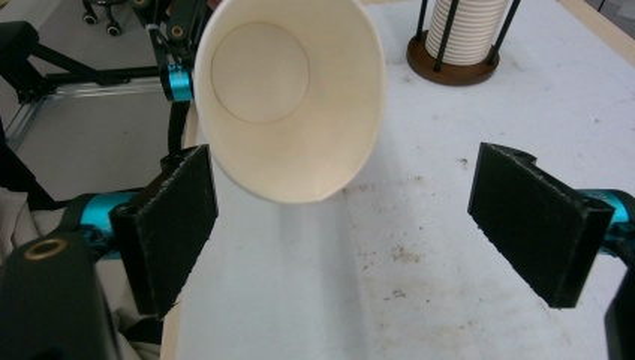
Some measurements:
[INFO] camera range to the spot at (598, 306): 225 millimeters
[INFO] depth to the spot at (614, 47): 426 millimeters
[INFO] depth order the spot at (162, 137) vs the spot at (423, 203) - farther: the spot at (162, 137)
[INFO] line length the spot at (146, 119) to the spot at (408, 20): 1214 millimeters
